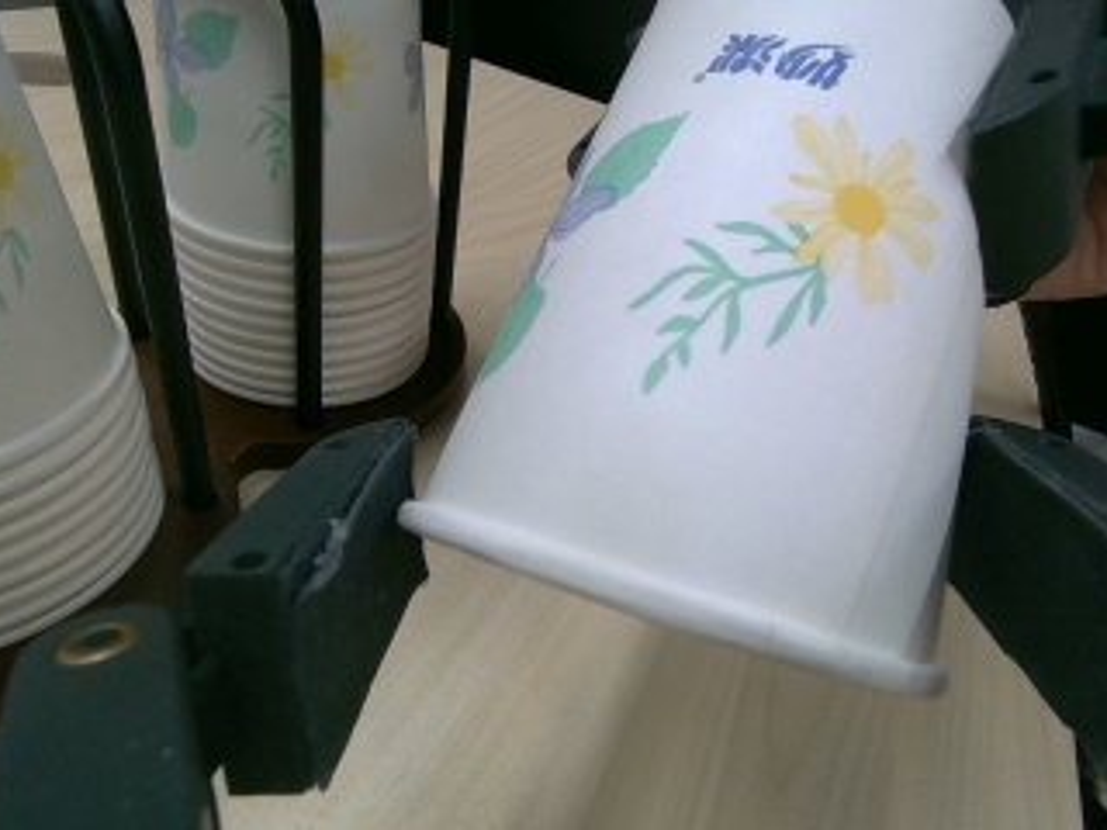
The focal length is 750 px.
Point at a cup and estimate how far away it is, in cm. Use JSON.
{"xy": [697, 465], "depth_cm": 6.8}
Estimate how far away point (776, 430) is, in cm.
7.0
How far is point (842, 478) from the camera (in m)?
0.071
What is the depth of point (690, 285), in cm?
7.3
